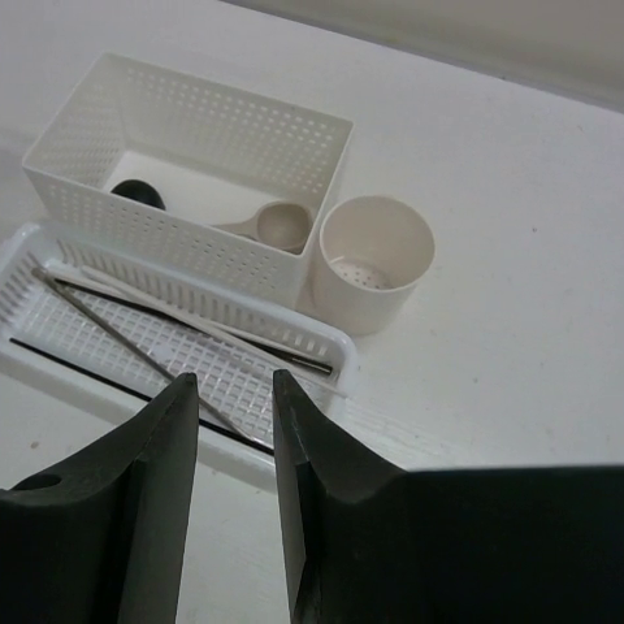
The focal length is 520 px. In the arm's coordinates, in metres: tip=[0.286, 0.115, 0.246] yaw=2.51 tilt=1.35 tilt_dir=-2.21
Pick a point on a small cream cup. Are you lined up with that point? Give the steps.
Small cream cup: pixel (376, 246)
Spot straight below the gripper: (246, 496)
Error right in the image ≈ 0.102 m
Error up in the image ≈ 0.177 m
Image right, in the arm's axes = (cos(yaw), sin(yaw)) = (cos(2.51), sin(2.51)) = (-0.807, 0.590)
Image up, in the arm's axes = (-sin(yaw), cos(yaw)) = (-0.590, -0.807)
Move = error right × image right + error up × image up = 0.102 × (-0.807, 0.590) + 0.177 × (-0.590, -0.807) = (-0.187, -0.083) m
Target = tip + move = (0.286, 0.115) + (-0.187, -0.083) = (0.099, 0.032) m
Distance to move = √((-0.187)² + (-0.083)²) = 0.205 m
Lined up (within 0.02 m)? 0.205 ≥ 0.02, so no
